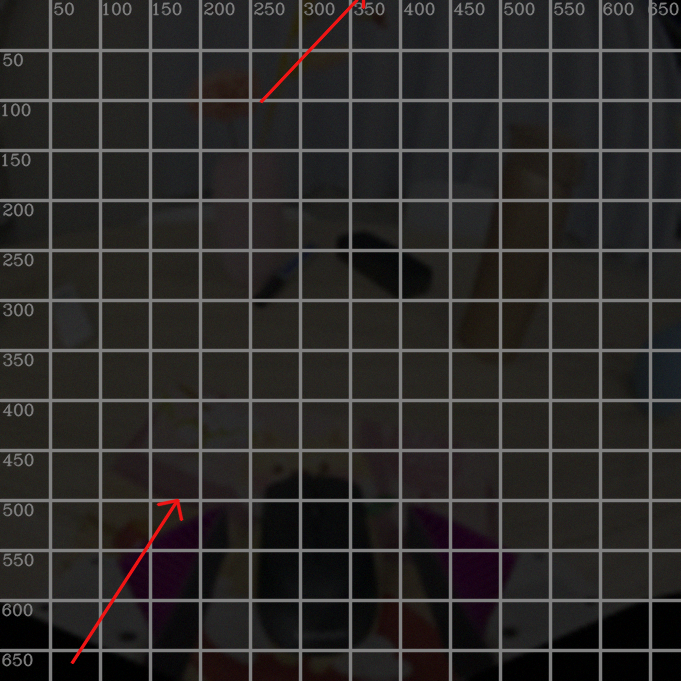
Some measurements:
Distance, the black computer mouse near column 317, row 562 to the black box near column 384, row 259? I'd say 33.0 cm.
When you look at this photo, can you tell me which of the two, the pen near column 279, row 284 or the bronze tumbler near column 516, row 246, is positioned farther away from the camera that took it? the pen
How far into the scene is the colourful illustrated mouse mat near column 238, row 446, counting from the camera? Roughly 23.0 cm.
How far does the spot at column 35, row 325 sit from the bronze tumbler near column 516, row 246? About 50.4 cm.
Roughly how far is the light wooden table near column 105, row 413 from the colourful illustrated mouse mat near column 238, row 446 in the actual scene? They're about 11.7 cm apart.
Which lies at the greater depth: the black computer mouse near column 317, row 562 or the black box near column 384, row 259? The black box is more distant.
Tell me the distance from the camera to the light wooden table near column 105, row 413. About 23.8 cm.
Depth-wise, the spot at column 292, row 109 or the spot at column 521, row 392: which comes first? It's the spot at column 521, row 392.
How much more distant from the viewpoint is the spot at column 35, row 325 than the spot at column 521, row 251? Looks like 6.1 cm.
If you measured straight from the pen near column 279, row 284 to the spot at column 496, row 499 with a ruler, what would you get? The distance is about 28.6 cm.
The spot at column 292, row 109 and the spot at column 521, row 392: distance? roughly 71.7 cm
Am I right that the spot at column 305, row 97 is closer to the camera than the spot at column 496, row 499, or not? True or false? False.
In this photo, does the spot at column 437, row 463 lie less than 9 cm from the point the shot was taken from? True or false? False.
